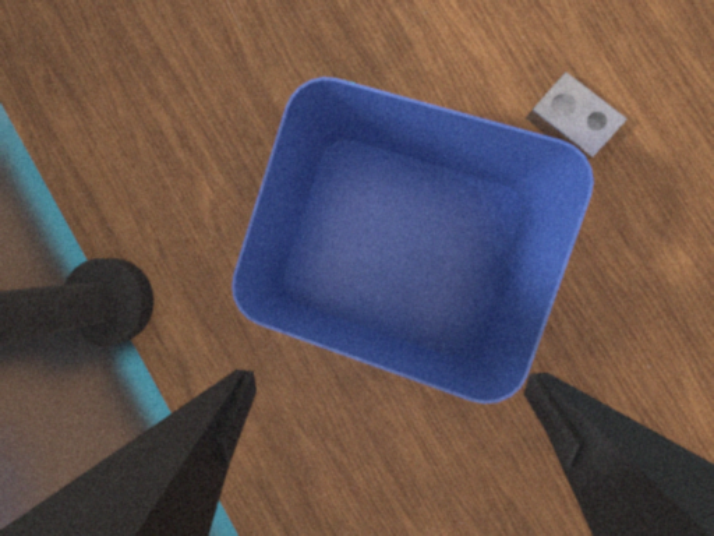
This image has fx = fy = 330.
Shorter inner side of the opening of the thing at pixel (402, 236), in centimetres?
17
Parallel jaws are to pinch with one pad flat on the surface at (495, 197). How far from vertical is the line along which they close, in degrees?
0
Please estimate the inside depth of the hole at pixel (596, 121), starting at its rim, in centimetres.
1
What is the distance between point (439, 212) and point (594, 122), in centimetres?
16
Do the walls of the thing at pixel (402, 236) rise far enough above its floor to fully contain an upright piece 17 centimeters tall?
Nope.
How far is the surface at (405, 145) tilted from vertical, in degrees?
0
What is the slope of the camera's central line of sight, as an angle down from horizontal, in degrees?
84
